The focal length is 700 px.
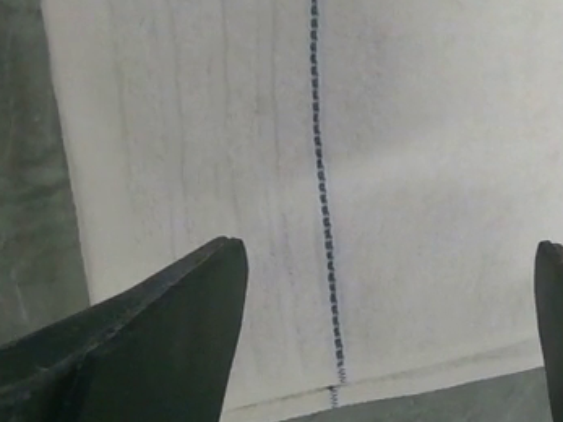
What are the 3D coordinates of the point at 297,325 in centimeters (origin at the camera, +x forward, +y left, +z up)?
(23.7, -0.6, -3.7)

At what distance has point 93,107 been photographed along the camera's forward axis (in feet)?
0.709

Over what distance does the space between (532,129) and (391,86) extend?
0.186ft

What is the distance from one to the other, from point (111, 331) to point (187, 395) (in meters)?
0.028

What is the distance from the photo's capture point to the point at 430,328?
0.806 feet

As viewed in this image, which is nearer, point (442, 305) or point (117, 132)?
point (117, 132)

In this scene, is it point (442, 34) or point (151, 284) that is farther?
point (442, 34)

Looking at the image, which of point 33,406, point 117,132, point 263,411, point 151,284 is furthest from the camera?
point 263,411

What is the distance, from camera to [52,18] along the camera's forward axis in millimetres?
211

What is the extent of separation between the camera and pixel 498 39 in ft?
0.774

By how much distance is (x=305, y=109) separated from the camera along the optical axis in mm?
227

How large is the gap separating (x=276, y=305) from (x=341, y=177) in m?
0.047

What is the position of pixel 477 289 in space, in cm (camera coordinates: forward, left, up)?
(24.7, -7.1, -2.9)

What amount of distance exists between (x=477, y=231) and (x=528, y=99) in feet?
0.168

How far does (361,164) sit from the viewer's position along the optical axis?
0.765 feet

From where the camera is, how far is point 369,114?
9.11 inches

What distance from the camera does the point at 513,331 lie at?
0.827 feet

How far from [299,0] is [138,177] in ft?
0.241

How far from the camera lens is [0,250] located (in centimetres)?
21.8

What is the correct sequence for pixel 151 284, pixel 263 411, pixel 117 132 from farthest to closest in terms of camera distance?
pixel 263 411 → pixel 117 132 → pixel 151 284

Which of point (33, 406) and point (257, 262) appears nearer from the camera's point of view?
point (33, 406)

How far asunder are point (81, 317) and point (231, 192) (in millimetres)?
122

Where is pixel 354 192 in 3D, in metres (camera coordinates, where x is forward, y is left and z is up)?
(0.234, -0.025, 0.006)
